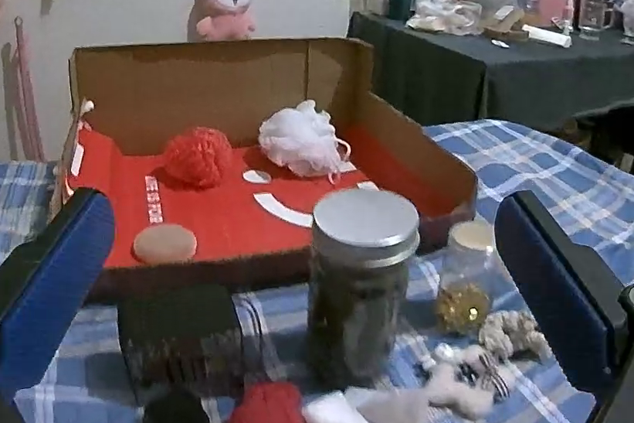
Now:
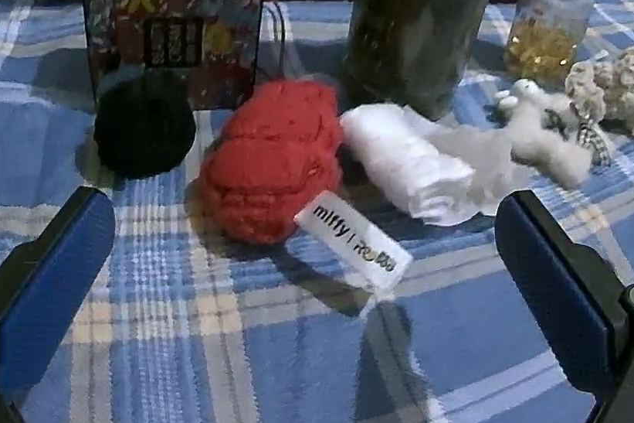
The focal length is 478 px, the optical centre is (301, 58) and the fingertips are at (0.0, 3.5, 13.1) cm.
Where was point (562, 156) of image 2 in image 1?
[468, 401]
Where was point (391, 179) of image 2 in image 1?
out of view
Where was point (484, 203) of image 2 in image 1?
out of view
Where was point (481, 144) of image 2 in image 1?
[404, 407]
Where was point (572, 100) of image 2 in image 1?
[482, 351]
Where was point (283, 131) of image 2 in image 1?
out of view
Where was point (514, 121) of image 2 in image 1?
[433, 379]
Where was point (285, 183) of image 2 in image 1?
out of view
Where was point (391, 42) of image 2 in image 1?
[338, 332]
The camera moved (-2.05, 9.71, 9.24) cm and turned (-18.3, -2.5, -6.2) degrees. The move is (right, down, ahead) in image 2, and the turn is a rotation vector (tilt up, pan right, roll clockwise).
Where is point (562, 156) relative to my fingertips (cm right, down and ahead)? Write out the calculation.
In image 1: (468, 401)
Lens distortion: large, but it mostly cancels out here
Without the rotation = (468, 401) rotated by (18.3, 2.5, 6.2) degrees = (439, 224)
Parallax in x = 439 - 562 = -123 px
Pixels from centre = 439 - 301 = 138 px
Depth = (focal length * move right - pixels from centre * move ahead) / parallax = (478 * (-2.05) - 138 * 9.24) / (-123) = (-979.9 - 1275.12) / (-123) = -2255.02 / (-123) = 18.3 cm
Right of the camera: about 11.3 cm
Down from the camera: about 4.3 cm
From the fingertips = (right, down, depth) - fingertips = (11.3, 4.3, 18.3) - (0.0, 3.5, 13.1) = (11.3, 0.8, 5.2) cm
Is that point where the fingertips would close? no
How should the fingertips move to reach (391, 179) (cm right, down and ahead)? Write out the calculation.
In image 1: out of view, so can't triangulate
Estimated depth: about 15.0 cm
Right of the camera = (x - centre x) * depth / focal length = (391 - 301) * 15.0 / 478 = 2.8 cm
Down from the camera = (y - centre y) * depth / focal length = (179 - 58) * 15.0 / 478 = 3.8 cm
From the fingertips = (right, down, depth) - fingertips = (2.8, 3.8, 15.0) - (0.0, 3.5, 13.1) = (2.8, 0.3, 1.9) cm
Is that point where the fingertips would close? no
